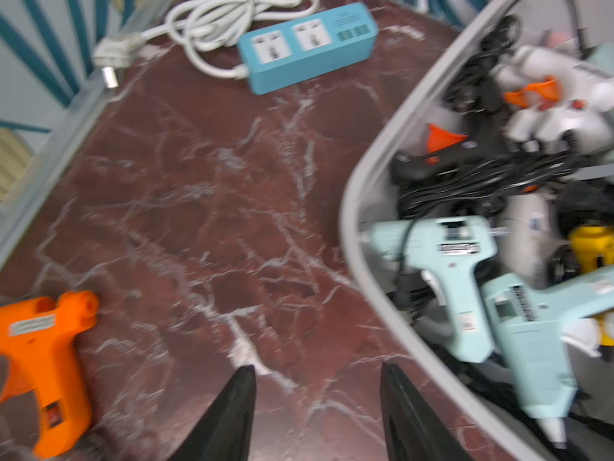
Operator: If you faced the camera, which of your ears, left or right, would be nearer to the plug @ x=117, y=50?
Robot: Right
Operator: If you slide a sheet of paper up over the printed photo from its bottom edge, which of the plug or the hot melt glue gun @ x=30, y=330 gets hidden first?
Robot: The hot melt glue gun
Operator: Moving your eyes upward from the bottom of the picture, which do you hit first: the hot melt glue gun or the plug?
Robot: The hot melt glue gun
Operator: For a grab at the centre of this view, which way should the robot correct to get the hot melt glue gun, left or right?
Robot: Left
